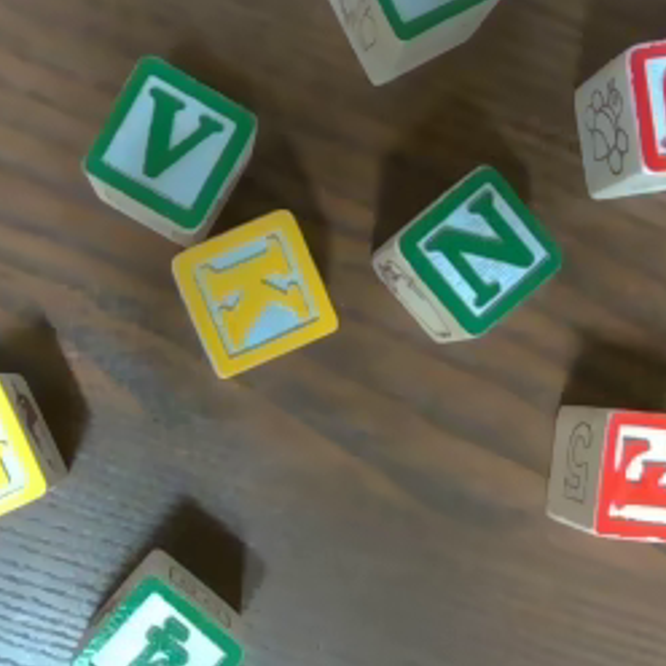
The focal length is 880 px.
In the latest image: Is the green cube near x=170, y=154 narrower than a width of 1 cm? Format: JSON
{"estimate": false}

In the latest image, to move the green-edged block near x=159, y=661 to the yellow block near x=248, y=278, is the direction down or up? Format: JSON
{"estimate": "up"}

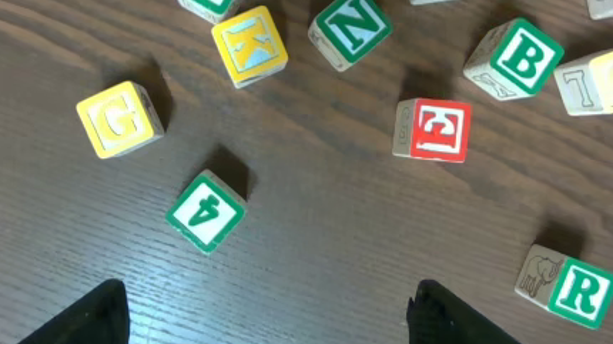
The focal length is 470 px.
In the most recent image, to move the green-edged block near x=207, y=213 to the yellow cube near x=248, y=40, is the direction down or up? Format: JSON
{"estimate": "up"}

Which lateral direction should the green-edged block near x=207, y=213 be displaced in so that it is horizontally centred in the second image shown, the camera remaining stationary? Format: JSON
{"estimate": "right"}

